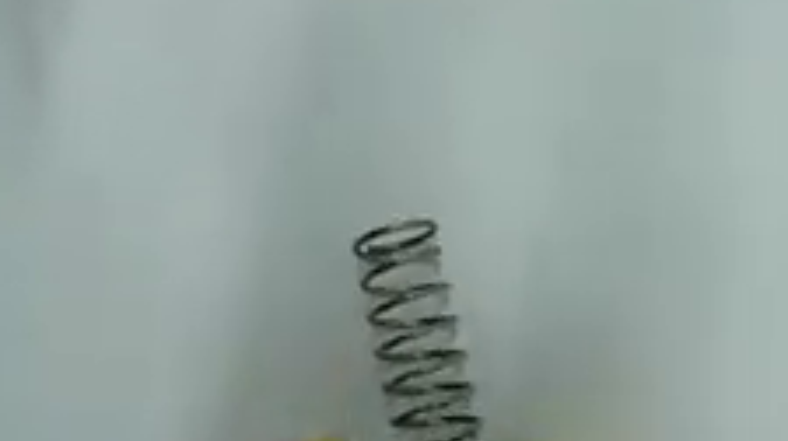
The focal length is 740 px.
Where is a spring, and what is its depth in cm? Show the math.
Pixel: (429, 369)
Edge pixels: (386, 378), (468, 359)
Apparent size = √((468 - 386)² + (378 - 359)²) = 84 px
True size ≈ 1.5 cm
Depth = focal length · true size / apparent size = 740 · 1.5 / 84 = 13.2 cm
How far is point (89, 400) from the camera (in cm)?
13.1
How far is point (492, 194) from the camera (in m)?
0.14
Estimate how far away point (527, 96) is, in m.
0.14
